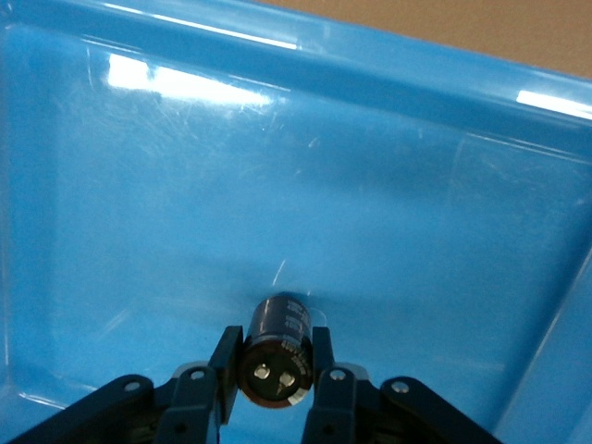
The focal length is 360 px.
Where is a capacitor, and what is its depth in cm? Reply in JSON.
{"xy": [278, 348], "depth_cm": 13.6}
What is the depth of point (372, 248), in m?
0.17
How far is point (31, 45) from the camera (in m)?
0.16
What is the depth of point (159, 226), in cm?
18.1
